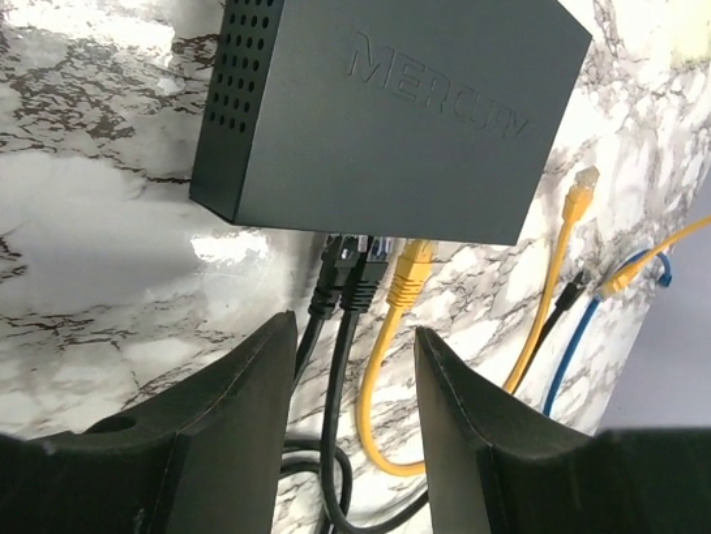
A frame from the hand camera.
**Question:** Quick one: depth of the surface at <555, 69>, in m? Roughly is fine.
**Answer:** 0.21 m

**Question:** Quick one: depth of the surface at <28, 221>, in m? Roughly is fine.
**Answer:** 0.12 m

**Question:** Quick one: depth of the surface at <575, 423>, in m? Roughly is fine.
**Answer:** 0.58 m

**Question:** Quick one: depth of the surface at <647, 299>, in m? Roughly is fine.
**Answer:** 0.60 m

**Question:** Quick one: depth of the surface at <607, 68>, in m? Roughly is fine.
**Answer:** 0.30 m

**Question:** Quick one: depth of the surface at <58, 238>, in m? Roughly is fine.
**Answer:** 0.13 m

